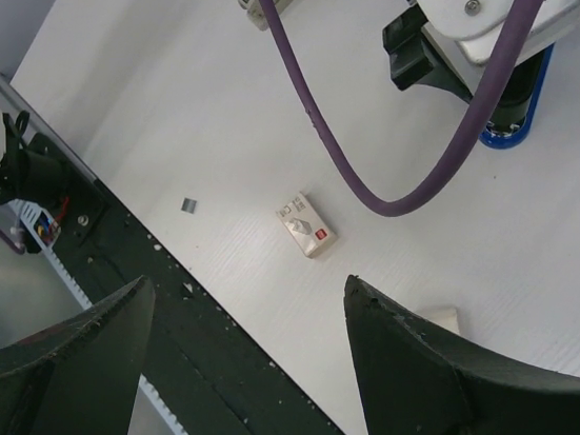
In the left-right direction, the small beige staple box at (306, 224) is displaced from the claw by 5 cm to the right.
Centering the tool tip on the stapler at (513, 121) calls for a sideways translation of 18 cm to the right.
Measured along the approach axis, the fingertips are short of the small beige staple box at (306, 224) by 16 cm.
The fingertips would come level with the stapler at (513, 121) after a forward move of 16 cm.
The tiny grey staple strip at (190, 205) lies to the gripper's left.
